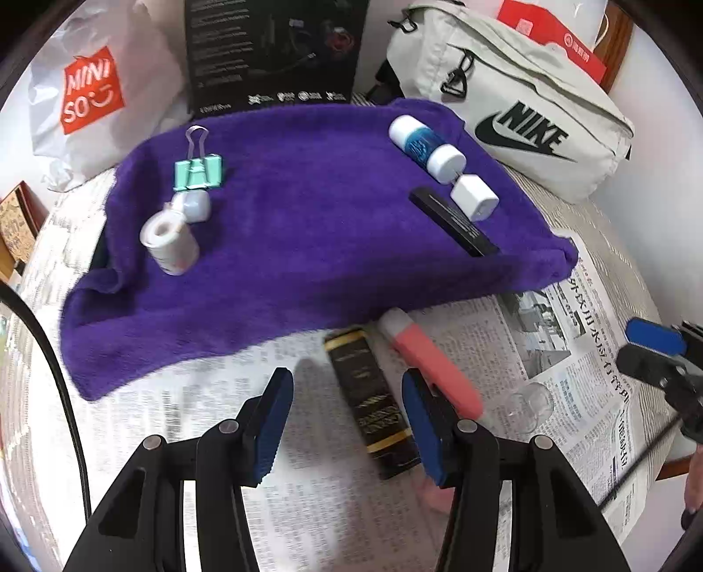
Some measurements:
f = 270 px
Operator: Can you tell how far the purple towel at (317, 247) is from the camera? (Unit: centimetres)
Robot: 16.6 cm
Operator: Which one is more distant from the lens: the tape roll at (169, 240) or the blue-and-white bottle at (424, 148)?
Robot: the blue-and-white bottle
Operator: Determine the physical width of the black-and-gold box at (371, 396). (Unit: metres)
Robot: 0.022 m
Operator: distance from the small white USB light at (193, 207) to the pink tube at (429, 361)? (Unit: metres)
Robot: 0.175 m
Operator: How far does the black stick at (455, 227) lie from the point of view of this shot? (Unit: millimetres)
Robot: 178 mm
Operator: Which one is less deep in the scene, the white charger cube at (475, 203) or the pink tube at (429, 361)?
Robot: the pink tube
